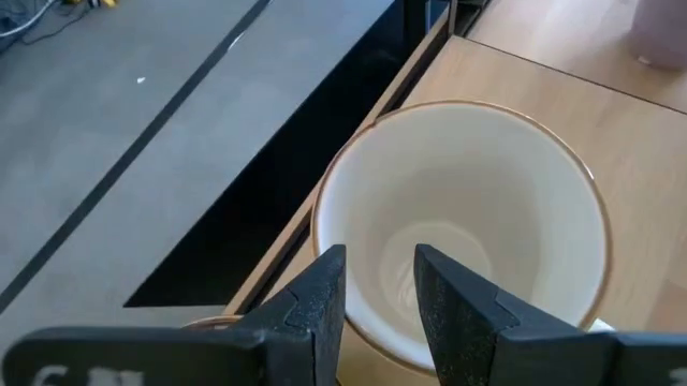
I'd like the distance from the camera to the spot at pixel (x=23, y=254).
135.9 cm.

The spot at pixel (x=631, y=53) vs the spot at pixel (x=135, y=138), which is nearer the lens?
The spot at pixel (x=631, y=53).

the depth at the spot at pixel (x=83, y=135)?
155.2 cm.

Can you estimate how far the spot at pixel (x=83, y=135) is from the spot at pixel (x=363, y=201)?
187.3 cm.

